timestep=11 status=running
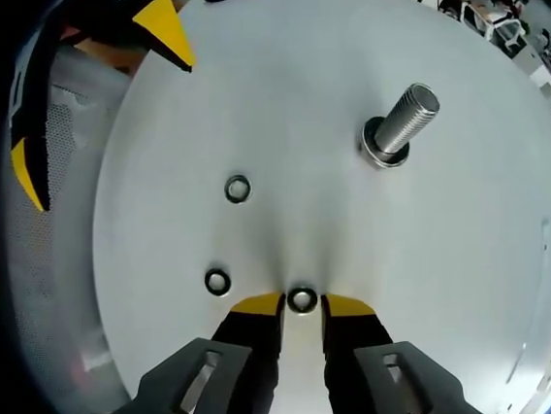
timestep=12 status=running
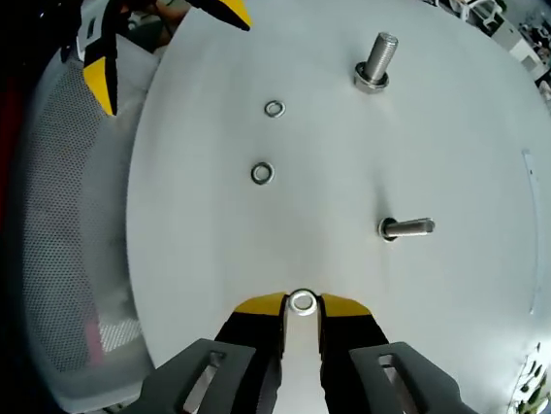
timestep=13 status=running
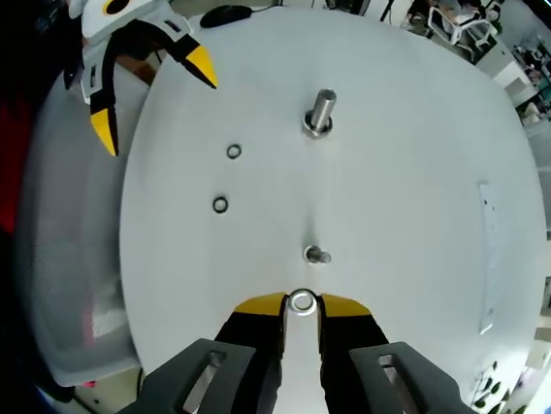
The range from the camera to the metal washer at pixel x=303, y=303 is 11 centimeters.
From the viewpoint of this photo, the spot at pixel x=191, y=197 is 22 centimeters away.
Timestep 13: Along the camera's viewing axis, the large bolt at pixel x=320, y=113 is 19 centimeters out.
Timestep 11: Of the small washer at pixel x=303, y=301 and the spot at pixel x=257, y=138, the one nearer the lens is the small washer at pixel x=303, y=301.
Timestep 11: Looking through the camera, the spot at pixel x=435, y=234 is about 12 centimeters away.
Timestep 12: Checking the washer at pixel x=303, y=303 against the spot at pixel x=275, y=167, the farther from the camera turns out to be the spot at pixel x=275, y=167.
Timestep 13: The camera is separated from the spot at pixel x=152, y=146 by 23 centimeters.
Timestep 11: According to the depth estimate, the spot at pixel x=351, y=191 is 13 centimeters from the camera.
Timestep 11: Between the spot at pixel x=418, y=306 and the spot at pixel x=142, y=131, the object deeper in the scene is the spot at pixel x=142, y=131.
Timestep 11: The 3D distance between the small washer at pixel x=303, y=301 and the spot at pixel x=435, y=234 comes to 11 centimeters.
